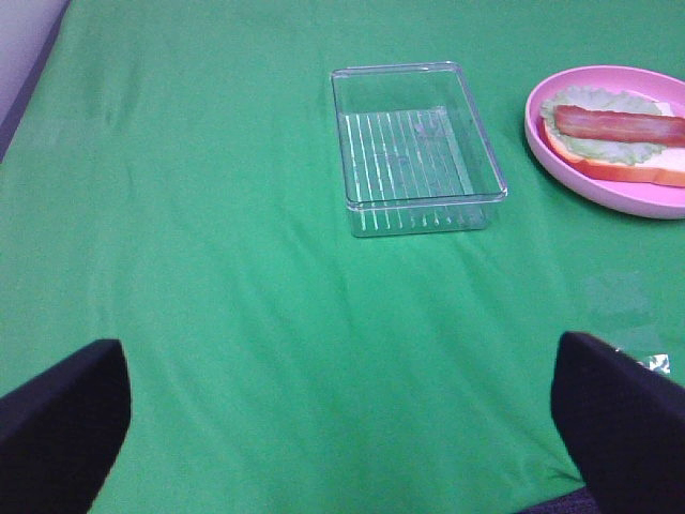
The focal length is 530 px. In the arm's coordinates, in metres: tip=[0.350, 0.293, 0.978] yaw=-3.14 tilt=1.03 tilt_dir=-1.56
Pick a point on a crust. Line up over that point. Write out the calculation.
Crust: pixel (600, 170)
Where the gripper would land: below the picture
Offset right in the picture ~ 0.241 m
Offset up in the picture ~ 0.296 m
Picture right, in the arm's axes = (cos(yaw), sin(yaw)) = (cos(-3.14), sin(-3.14)) = (-1.000, -0.002)
Picture up, in the arm's axes = (-sin(yaw), cos(yaw)) = (0.002, -1.000)
Move = offset right * picture right + offset up * picture up = 0.241 * (-1.000, -0.002) + 0.296 * (0.002, -1.000) = (-0.240, -0.296) m
Target = tip + move = (0.350, 0.293) + (-0.240, -0.296) = (0.110, -0.003) m
Distance to move = sqrt((-0.240)**2 + (-0.296)**2) = 0.381 m
Already lined up (within 0.02 m)? 0.381 >= 0.02, so no
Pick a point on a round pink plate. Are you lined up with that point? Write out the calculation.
Round pink plate: pixel (648, 200)
Where the gripper would land: below the picture
Offset right in the picture ~ 0.262 m
Offset up in the picture ~ 0.250 m
Picture right, in the arm's axes = (cos(yaw), sin(yaw)) = (cos(-3.14), sin(-3.14)) = (-1.000, -0.002)
Picture up, in the arm's axes = (-sin(yaw), cos(yaw)) = (0.002, -1.000)
Move = offset right * picture right + offset up * picture up = 0.262 * (-1.000, -0.002) + 0.250 * (0.002, -1.000) = (-0.262, -0.251) m
Target = tip + move = (0.350, 0.293) + (-0.262, -0.251) = (0.088, 0.042) m
Distance to move = sqrt((-0.262)**2 + (-0.251)**2) = 0.363 m
Lined up (within 0.02 m)? 0.363 >= 0.02, so no
